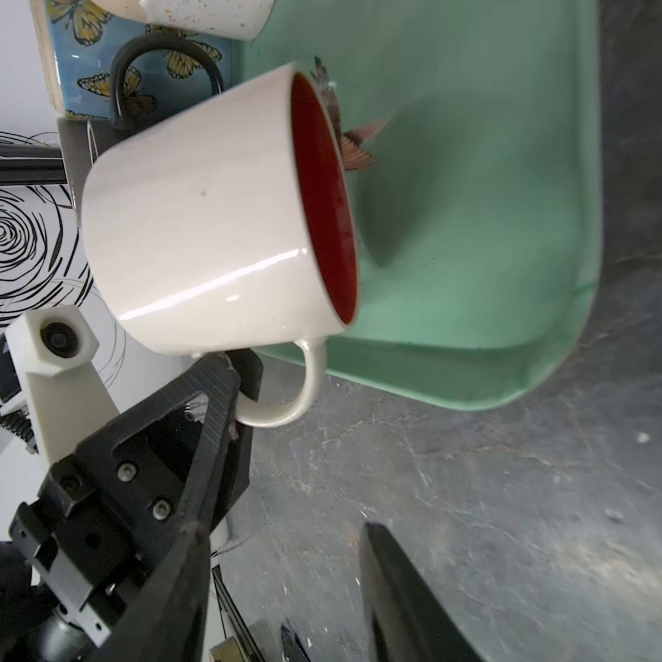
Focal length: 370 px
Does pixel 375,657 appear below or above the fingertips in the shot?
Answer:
below
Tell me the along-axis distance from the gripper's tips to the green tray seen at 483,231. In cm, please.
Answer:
approx. 5.8 cm
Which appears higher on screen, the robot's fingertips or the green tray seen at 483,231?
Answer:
the green tray seen at 483,231
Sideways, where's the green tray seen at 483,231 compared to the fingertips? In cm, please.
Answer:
6.3 cm right
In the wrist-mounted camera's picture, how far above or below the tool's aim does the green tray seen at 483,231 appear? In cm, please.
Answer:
6.2 cm up
